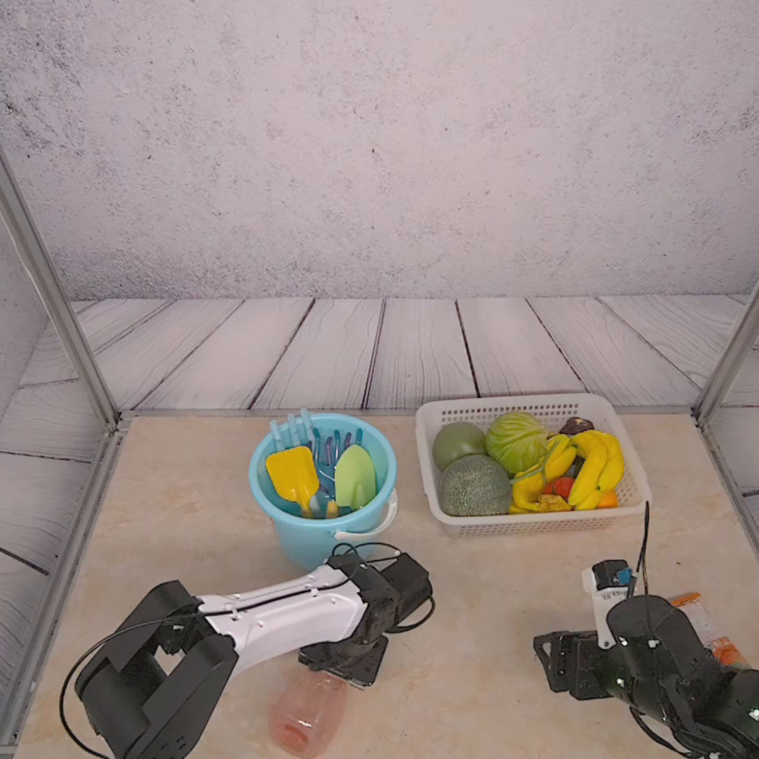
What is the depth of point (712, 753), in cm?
52.5
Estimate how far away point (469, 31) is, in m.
0.79
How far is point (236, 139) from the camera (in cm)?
88.9
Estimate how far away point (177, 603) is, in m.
0.50
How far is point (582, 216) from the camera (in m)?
0.97
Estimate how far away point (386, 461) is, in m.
0.93
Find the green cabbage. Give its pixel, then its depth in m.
(516, 441), 1.007 m
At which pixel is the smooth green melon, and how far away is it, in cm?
(453, 440), 109.0 cm
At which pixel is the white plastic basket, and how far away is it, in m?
(601, 410), 1.104 m
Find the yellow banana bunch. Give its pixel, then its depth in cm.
(601, 469), 98.8 cm
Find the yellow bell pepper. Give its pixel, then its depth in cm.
(527, 488), 104.4 cm
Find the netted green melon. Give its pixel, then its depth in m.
(471, 484), 0.973 m
